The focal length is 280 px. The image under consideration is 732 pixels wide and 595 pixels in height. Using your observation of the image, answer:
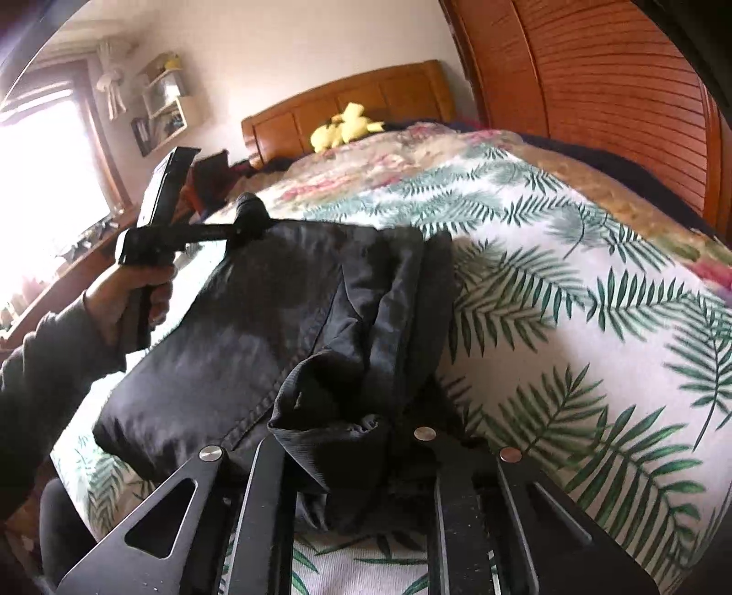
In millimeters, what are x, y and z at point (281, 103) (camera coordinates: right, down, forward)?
(-530, -1393, 1551)

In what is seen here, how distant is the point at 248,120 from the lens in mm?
1626

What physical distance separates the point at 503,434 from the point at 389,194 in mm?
544

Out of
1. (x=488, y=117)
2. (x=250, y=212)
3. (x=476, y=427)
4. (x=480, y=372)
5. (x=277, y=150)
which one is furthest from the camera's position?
(x=277, y=150)

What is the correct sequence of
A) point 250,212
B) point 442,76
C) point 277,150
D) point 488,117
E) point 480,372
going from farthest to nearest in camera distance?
point 277,150
point 442,76
point 488,117
point 250,212
point 480,372

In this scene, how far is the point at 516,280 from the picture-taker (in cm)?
23.0

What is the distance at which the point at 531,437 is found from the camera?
0.121 m

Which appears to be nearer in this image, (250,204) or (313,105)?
(250,204)

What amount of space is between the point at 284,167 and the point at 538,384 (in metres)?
1.810

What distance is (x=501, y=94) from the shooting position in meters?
0.877

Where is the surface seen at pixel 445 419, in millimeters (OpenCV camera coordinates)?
(53, 69, 154)

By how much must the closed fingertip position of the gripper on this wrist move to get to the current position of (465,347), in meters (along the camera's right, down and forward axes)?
(0.080, -0.004, 0.071)

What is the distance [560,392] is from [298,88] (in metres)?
2.150

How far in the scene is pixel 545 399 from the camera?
0.133 m

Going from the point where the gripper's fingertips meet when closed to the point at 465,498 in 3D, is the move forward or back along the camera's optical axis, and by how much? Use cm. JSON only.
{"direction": "back", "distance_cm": 7.7}

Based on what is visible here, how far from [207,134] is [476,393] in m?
2.462

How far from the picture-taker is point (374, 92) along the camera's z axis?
1441 millimetres

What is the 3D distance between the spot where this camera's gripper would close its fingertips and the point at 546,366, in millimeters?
123

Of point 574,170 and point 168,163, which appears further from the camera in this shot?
point 574,170

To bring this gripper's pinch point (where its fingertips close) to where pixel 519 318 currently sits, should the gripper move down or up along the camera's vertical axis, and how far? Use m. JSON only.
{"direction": "up", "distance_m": 0.025}

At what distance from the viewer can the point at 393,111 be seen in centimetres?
148.4

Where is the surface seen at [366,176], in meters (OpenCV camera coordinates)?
(0.028, -0.412, 0.848)

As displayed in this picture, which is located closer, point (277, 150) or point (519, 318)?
point (519, 318)

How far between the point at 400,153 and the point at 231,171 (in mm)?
1146

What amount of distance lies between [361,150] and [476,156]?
96.1 cm

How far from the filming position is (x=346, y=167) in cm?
119.3

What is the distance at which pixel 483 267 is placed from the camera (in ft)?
0.880
